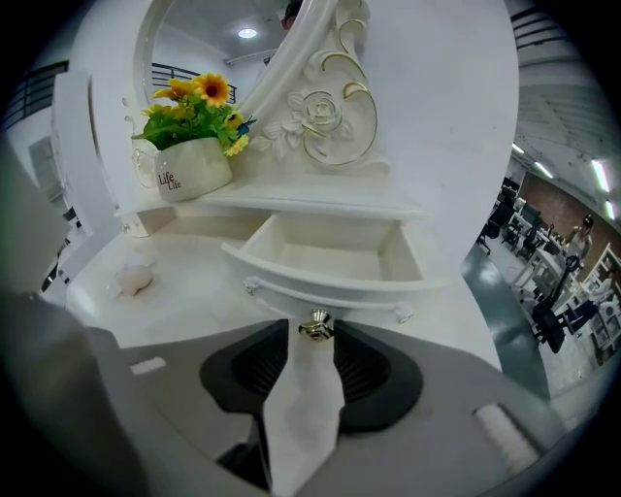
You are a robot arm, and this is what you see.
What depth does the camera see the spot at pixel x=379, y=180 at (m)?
The spot at pixel x=379, y=180 sits about 0.222 m away.
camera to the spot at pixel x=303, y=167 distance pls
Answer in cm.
The camera is 23.4 cm from the spot at pixel x=303, y=167.
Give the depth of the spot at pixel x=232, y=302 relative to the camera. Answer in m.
The depth is 0.156 m.
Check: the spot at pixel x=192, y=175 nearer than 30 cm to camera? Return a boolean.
True
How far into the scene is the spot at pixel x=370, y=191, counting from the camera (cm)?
Maybe 16.8 cm.
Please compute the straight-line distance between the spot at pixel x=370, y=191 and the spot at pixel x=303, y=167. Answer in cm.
Around 12.9 cm, point to point.
